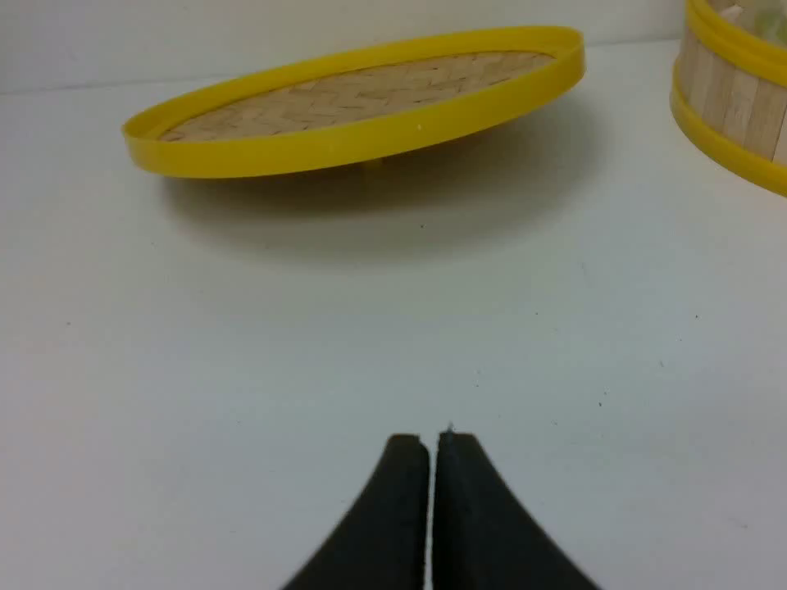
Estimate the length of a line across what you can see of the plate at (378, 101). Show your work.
True size ≈ 22.9 cm
Opposite edges: (129, 153), (583, 60)
Size in pixels = √((583 - 129)² + (153 - 60)²) = 463 px
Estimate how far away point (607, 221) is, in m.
0.394
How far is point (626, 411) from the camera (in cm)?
29.4
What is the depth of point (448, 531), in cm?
9.3
